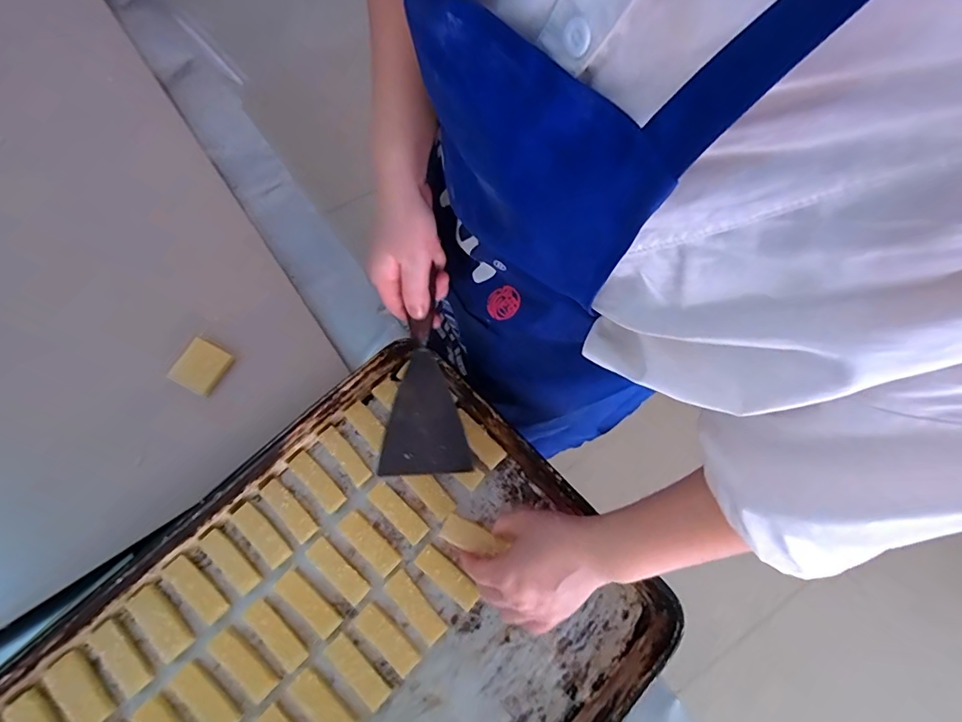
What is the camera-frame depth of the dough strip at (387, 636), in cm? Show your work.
Edges: (361, 610), (414, 667)
Actual size across the view ≈ 7.5 cm
Size in the image = √((414 − 361)² + (667 − 610)²) = 78 px
Focal length ≈ 490 px
Depth = focal length × actual size / size in the image = 490 × 7.5 / 78 = 47.1 cm
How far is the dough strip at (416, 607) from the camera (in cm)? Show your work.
Edges: (391, 576), (439, 638)
Actual size across the view ≈ 7.7 cm
Size in the image = √((439 − 391)² + (638 − 576)²) = 78 px
Depth = focal length × actual size / size in the image = 490 × 7.7 / 78 = 48.4 cm
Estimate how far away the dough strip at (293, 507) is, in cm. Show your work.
Edges: (267, 483), (311, 537)
Actual size across the view ≈ 7.1 cm
Size in the image = √((311 − 267)² + (537 − 483)²) = 70 px
Depth = focal length × actual size / size in the image = 490 × 7.1 / 70 = 49.7 cm
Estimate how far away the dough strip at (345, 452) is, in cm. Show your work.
Edges: (325, 430), (366, 481)
Actual size across the view ≈ 7.0 cm
Size in the image = √((366 − 325)² + (481 − 430)²) = 65 px
Depth = focal length × actual size / size in the image = 490 × 7.0 / 65 = 52.8 cm
